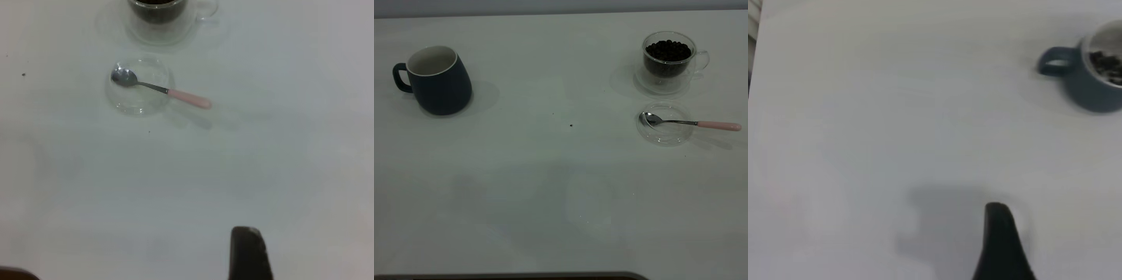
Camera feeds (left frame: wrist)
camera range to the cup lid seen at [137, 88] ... 55.4cm.
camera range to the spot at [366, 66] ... 57.0cm.
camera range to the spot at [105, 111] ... 53.8cm.
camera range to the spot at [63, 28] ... 59.8cm.
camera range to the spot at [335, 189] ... 49.3cm.
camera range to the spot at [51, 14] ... 60.9cm.
